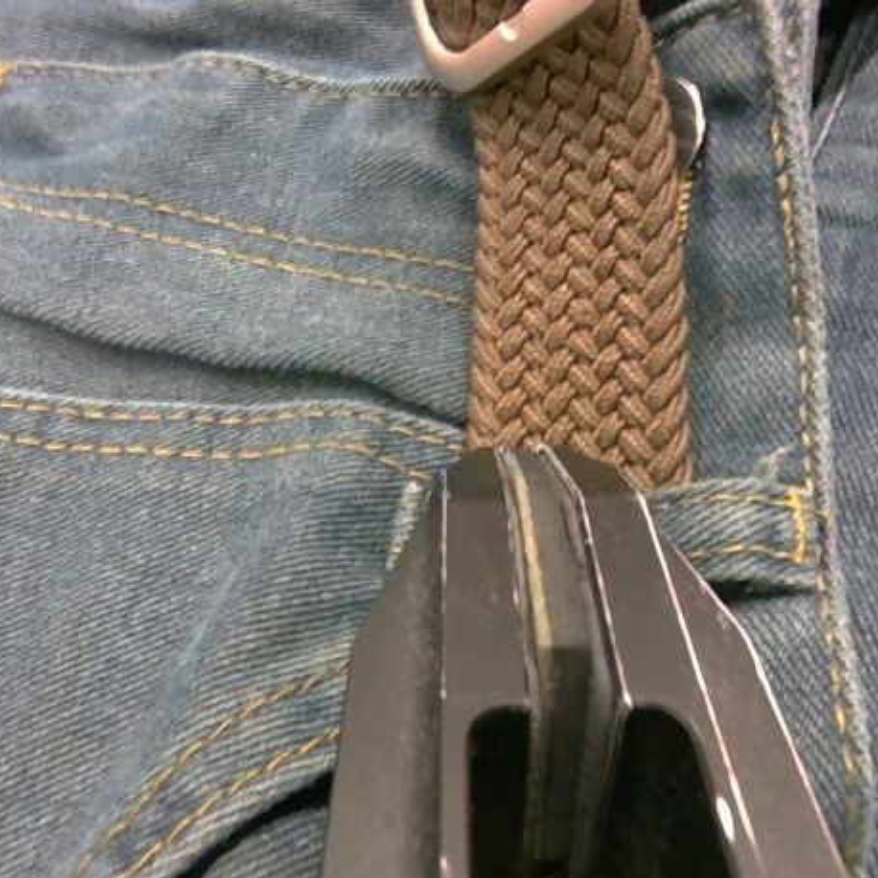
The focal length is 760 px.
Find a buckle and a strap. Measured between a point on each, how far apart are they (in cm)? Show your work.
Buckle: at (497, 58), depth ≈ 10.2 cm
Strap: at (581, 330), depth ≈ 9.5 cm
Difference in the image plane ≈ 3.9 cm
Depth difference = 10.2 - 9.5 = 0.7 cm
Straight-line distance = √(difference in the image plane² + depth difference²) = √(3.9² + 0.7²) = 4.0 cm
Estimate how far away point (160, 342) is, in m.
0.12
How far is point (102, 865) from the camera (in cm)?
7.2
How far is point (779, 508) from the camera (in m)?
0.09
